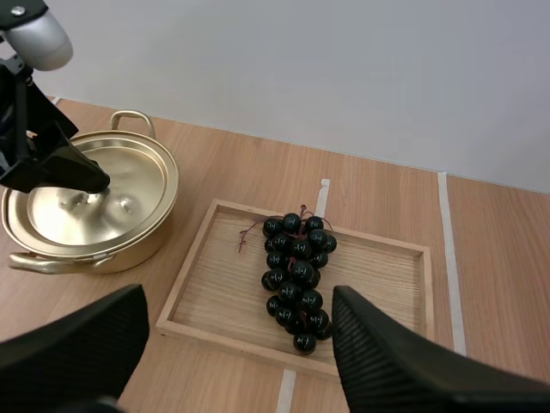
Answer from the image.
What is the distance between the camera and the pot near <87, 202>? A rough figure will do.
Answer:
~0.33 metres
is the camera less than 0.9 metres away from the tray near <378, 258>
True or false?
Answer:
true
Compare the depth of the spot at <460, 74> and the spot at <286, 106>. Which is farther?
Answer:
the spot at <286, 106>
